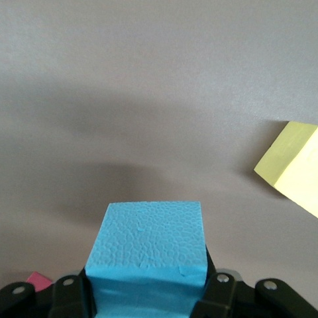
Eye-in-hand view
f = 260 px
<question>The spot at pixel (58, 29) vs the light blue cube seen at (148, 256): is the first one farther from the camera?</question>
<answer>yes</answer>
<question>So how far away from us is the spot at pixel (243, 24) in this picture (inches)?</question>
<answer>9.5 inches</answer>
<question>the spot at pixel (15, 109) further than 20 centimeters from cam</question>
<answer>yes</answer>
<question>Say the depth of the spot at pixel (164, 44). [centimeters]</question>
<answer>25.1 centimeters</answer>
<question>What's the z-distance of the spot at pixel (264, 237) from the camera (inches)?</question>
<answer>11.2 inches</answer>
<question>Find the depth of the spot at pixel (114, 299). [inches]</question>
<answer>4.8 inches</answer>
